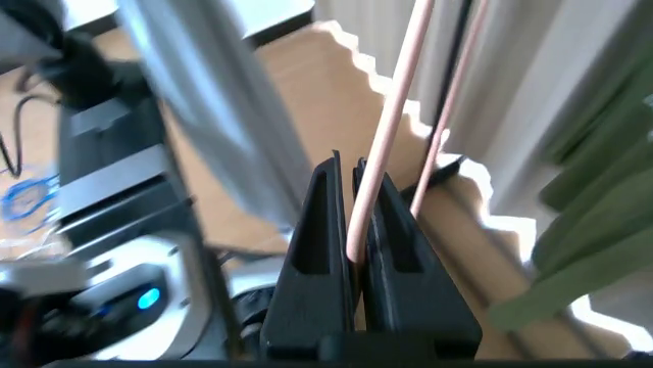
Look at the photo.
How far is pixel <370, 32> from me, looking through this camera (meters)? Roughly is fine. It's 1.27 m away.
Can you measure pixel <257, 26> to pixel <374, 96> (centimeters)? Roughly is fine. The distance is about 80 cm.
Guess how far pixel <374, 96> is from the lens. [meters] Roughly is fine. It's about 1.46 m away.
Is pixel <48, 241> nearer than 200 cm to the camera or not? Yes
